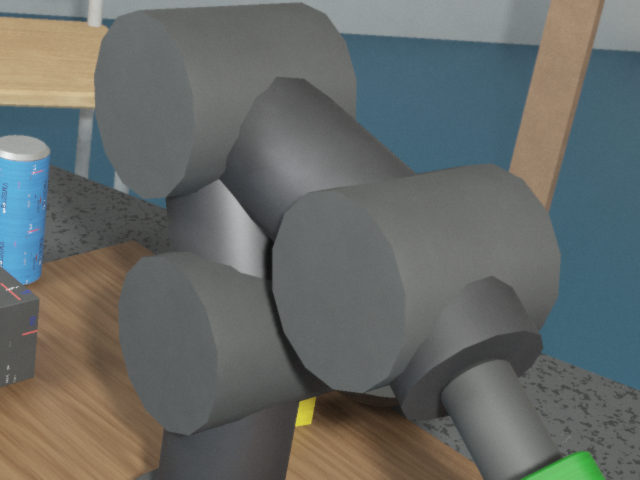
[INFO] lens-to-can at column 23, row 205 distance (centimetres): 110.4
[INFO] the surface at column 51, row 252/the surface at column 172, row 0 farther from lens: surface at column 172, row 0
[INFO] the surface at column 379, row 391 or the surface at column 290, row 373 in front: surface at column 290, row 373
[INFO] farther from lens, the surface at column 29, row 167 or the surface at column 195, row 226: surface at column 29, row 167
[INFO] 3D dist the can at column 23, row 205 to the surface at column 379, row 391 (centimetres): 35.9
